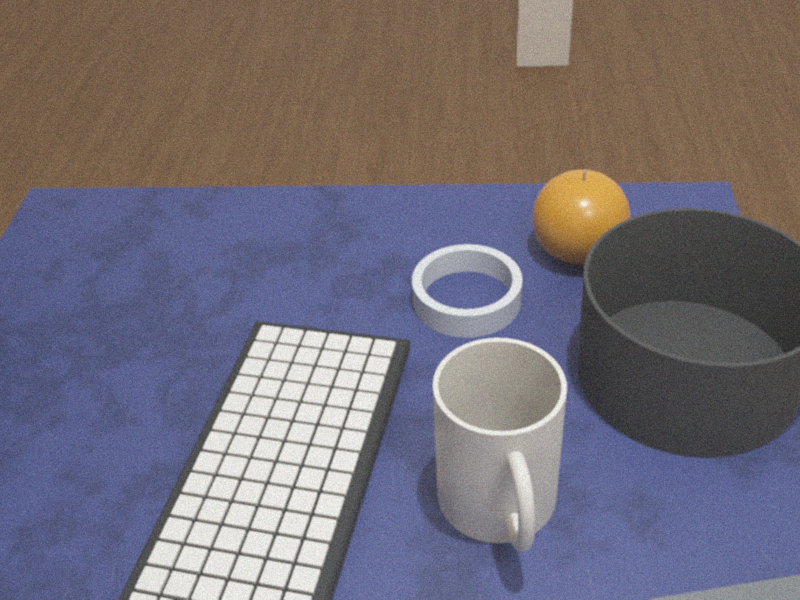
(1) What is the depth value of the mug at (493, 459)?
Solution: 57.5 cm.
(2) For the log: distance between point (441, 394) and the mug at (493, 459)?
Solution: 6.0 cm.
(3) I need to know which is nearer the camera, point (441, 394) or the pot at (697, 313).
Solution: Point (441, 394).
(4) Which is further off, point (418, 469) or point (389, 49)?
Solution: Point (389, 49).
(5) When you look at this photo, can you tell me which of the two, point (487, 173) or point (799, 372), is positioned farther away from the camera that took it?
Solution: Point (487, 173).
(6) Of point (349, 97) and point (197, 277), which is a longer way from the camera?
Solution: Point (349, 97).
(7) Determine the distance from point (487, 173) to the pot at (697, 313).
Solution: 155.6 cm.
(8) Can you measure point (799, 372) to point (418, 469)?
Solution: 26.6 cm.
